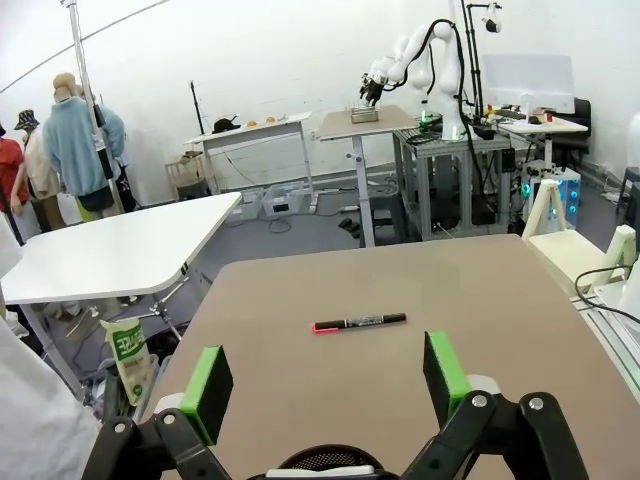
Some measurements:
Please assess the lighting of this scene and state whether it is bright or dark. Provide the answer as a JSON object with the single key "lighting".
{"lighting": "bright"}

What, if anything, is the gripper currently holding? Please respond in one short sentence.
The gripper is not holding anything.

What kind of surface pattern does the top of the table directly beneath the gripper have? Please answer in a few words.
Plain, with no obvious pattern

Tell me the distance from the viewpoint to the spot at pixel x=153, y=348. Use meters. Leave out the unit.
1.85

